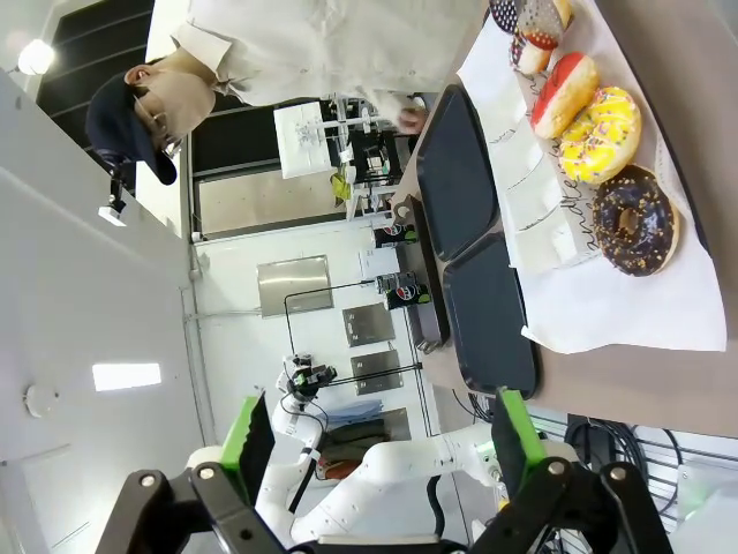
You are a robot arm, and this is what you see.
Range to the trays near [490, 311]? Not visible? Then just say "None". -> About 0.7 m.
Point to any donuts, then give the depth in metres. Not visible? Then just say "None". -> [633, 219], 0.3 m
